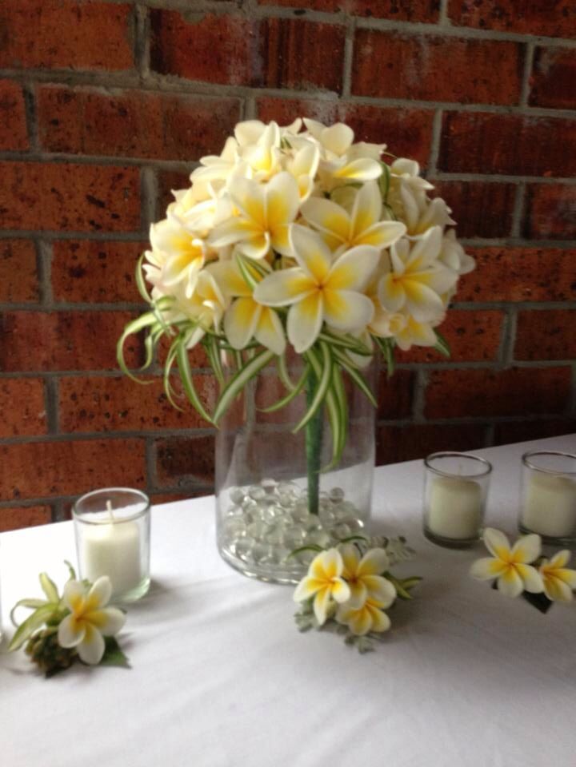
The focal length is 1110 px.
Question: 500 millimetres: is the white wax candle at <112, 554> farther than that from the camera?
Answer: Yes

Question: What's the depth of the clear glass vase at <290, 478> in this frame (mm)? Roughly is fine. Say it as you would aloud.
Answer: Nine hundred nineteen millimetres

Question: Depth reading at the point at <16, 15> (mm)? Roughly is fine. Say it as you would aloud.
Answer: One thousand forty millimetres

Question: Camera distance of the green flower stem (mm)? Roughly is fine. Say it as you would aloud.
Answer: Eight hundred eighty-one millimetres

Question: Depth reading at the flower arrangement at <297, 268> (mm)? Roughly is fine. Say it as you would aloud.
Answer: Seven hundred sixty millimetres

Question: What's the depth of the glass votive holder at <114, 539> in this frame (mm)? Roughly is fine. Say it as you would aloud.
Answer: Eight hundred forty-three millimetres

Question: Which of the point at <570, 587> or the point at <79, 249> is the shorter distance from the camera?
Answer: The point at <570, 587>

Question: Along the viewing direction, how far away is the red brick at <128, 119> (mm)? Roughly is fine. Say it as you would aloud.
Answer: One thousand ninety-six millimetres

